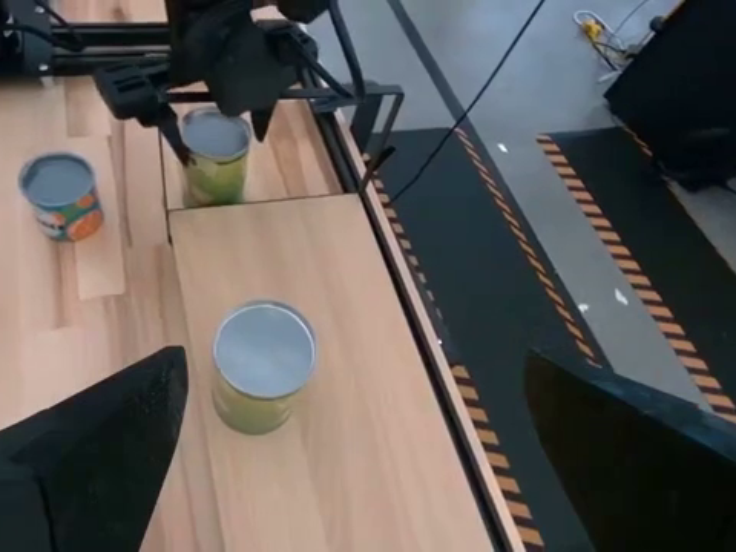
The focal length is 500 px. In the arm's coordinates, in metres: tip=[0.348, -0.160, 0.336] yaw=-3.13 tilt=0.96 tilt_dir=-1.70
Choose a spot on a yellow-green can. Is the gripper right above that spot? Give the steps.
Yellow-green can: at (215, 132)
Where the gripper would land: (250, 536)
Offset right in the image ~ -0.063 m
Offset up in the image ~ 0.330 m
Image right, in the arm's axes = (cos(yaw), sin(yaw)) = (cos(-3.13), sin(-3.13)) = (-1.000, -0.012)
Image up, in the arm's axes = (-sin(yaw), cos(yaw)) = (0.012, -1.000)
Move = offset right * image right + offset up * image up = -0.063 * (-1.000, -0.012) + 0.330 * (0.012, -1.000) = (0.067, -0.329) m
Target = tip + move = (0.348, -0.160) + (0.067, -0.329) = (0.415, -0.489) m
Length of the move = sqrt(0.067**2 + (-0.329)**2) = 0.336 m
Lined up (within 0.02 m)? 0.336 >= 0.02, so no
